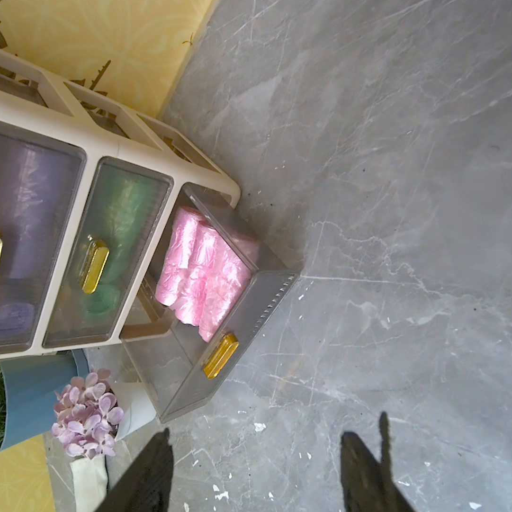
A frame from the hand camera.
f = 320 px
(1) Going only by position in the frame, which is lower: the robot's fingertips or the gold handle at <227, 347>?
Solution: The robot's fingertips
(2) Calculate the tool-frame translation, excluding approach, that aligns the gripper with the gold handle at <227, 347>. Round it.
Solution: Left: 0.02 m / down: 0.10 m
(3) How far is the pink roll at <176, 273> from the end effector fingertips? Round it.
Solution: ~0.27 m
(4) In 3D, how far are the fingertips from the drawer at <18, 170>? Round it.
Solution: ~0.23 m
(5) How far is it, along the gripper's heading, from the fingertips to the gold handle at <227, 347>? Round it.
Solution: ~0.16 m
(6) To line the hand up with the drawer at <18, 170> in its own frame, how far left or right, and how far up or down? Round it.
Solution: Left: 0.16 m / up: 0.05 m
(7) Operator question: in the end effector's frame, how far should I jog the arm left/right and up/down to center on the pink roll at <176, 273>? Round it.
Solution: Left: 0.08 m / down: 0.07 m
